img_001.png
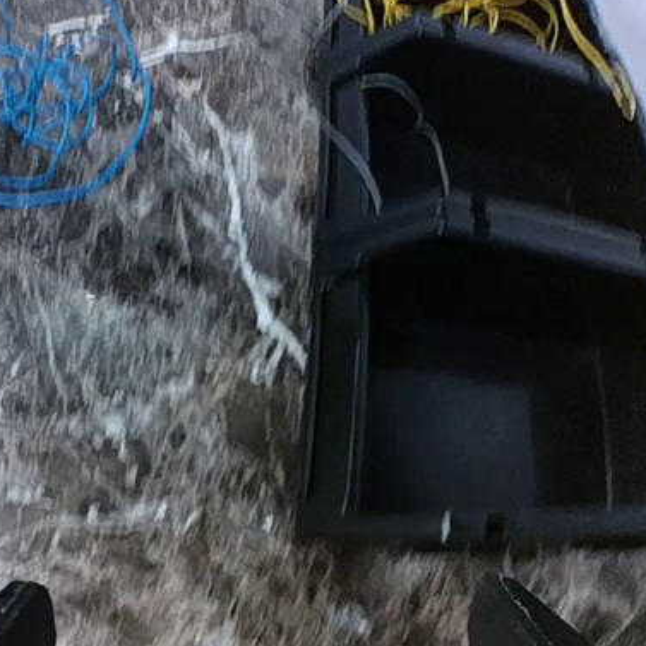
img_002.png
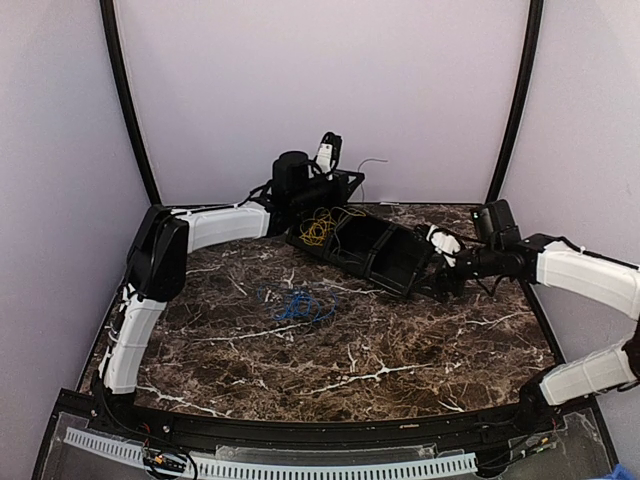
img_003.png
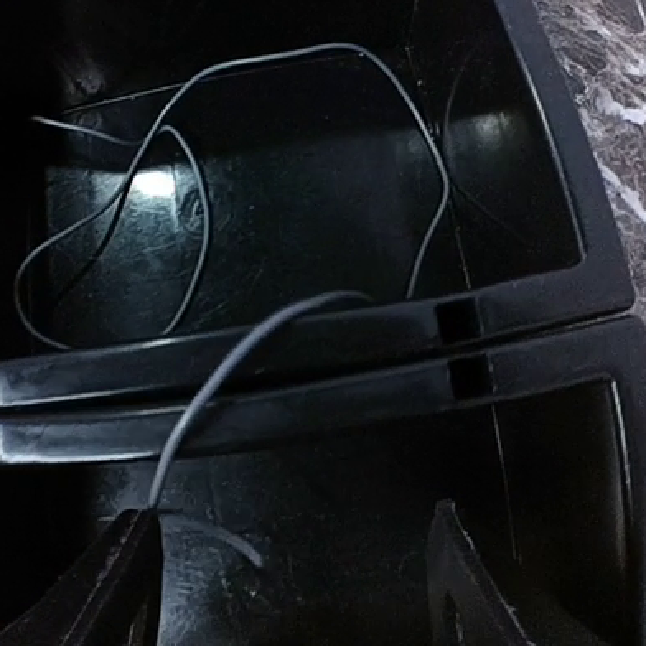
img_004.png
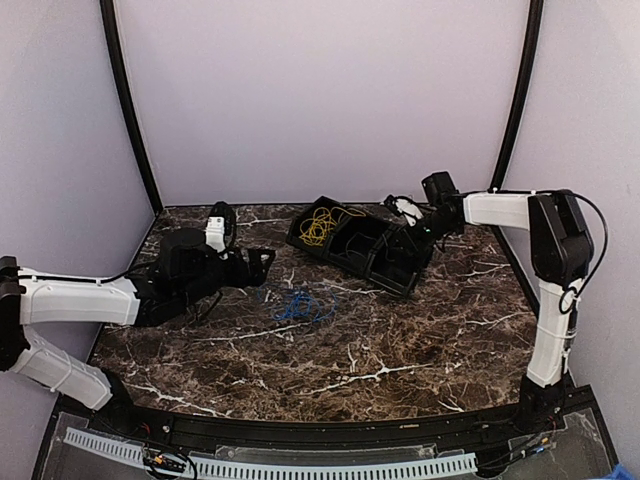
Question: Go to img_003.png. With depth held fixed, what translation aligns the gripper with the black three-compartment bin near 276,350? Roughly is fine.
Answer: 0 centimeters to the left, 3 centimeters up.

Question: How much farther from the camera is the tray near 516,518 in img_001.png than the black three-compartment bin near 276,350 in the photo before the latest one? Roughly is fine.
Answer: 8 centimeters.

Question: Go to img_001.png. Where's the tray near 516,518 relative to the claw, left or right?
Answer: Right.

